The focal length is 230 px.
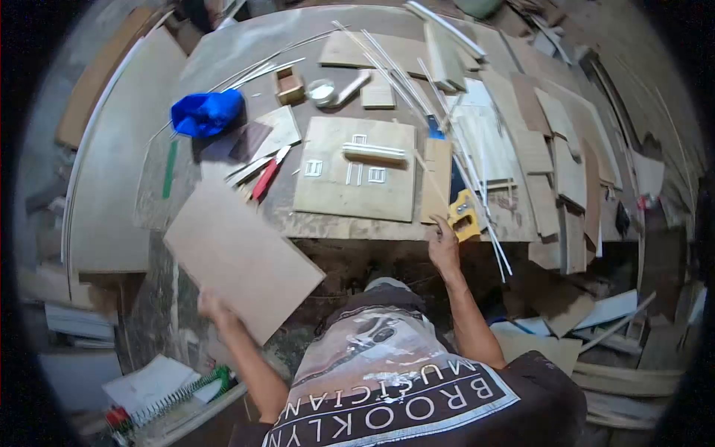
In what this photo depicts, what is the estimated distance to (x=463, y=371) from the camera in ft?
0.652

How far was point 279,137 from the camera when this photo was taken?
64.5 cm

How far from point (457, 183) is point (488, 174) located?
0.372 ft

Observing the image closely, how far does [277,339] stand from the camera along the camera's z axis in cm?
133.6

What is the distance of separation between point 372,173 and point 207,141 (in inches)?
23.91

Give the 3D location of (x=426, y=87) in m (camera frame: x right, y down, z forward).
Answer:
(0.216, -0.493, 0.668)

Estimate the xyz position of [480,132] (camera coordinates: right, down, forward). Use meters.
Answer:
(0.389, -0.324, 0.646)

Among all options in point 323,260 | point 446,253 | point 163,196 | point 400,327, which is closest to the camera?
point 400,327

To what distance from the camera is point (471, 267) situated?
4.656ft

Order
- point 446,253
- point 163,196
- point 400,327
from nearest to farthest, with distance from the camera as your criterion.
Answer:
point 400,327 < point 446,253 < point 163,196

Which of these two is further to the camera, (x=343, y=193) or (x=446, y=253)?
(x=343, y=193)

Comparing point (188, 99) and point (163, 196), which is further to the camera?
point (163, 196)

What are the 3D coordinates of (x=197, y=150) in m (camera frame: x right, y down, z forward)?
(-0.612, -0.287, 0.637)

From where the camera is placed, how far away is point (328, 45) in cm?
68.0

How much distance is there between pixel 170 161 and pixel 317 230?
2.296ft

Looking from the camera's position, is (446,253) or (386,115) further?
(386,115)

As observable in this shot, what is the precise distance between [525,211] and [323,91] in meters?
0.780

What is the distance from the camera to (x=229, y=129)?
25.45 inches

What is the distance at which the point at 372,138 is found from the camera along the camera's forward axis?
64.4cm

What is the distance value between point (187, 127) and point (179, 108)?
0.088m

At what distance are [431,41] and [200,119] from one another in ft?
3.004

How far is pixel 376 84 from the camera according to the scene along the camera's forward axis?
0.666m

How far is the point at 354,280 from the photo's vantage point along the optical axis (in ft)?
4.531
